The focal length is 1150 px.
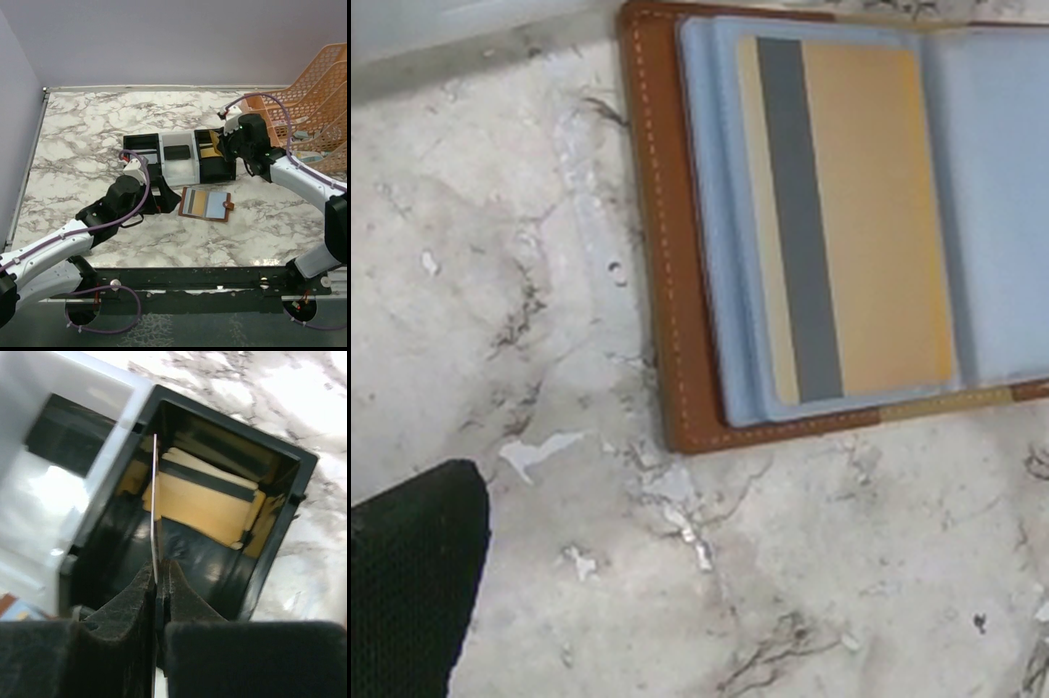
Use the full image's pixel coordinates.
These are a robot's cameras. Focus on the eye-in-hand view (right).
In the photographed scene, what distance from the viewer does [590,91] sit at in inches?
10.34

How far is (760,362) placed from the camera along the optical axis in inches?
10.32

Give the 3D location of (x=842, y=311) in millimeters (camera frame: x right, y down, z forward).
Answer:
(35, -9, 273)

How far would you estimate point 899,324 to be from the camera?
281 millimetres

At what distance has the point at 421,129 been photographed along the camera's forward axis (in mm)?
245

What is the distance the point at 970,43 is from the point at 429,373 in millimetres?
163

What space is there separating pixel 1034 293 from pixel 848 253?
0.059 metres

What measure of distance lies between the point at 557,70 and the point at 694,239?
0.156 ft

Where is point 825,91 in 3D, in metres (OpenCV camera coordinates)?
(0.031, -0.062, 0.276)

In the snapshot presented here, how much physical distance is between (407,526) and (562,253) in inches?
5.29

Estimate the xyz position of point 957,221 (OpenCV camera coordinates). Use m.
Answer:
(0.068, -0.033, 0.294)

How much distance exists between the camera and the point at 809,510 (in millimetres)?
281

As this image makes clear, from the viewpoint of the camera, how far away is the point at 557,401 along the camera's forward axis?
0.254 meters

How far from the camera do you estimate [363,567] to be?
11.8 centimetres

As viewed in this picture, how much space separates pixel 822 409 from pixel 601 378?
51 mm

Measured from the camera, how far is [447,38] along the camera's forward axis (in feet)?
0.716

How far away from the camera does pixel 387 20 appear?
8.16 inches
